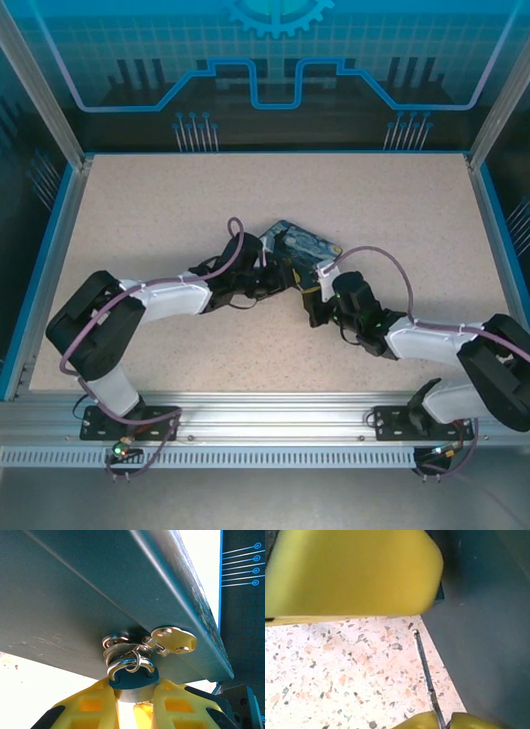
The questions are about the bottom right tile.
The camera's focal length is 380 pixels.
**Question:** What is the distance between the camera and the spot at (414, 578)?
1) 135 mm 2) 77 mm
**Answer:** 2)

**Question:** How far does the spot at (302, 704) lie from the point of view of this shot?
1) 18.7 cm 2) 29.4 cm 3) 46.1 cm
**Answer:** 1)

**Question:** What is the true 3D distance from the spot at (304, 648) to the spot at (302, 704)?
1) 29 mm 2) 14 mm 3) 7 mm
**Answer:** 1)

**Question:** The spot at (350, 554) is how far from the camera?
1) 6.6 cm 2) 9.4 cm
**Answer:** 1)

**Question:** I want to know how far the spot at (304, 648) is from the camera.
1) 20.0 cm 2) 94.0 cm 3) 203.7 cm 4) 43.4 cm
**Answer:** 1)

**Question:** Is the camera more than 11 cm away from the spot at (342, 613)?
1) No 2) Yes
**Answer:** 1)

